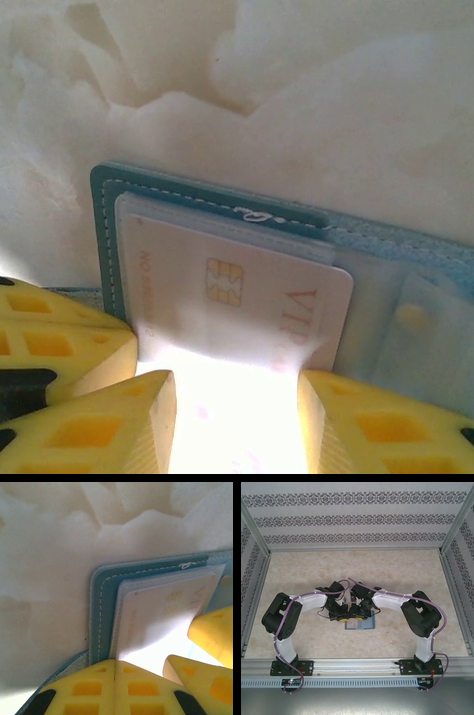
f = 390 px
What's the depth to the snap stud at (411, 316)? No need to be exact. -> 8 centimetres
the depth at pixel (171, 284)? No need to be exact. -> 10 centimetres
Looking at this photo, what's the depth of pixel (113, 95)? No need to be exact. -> 9 centimetres
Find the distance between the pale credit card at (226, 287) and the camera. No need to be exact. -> 9 centimetres
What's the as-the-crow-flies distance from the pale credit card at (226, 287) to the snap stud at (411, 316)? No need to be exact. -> 4 centimetres
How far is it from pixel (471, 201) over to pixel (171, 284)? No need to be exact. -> 7 centimetres
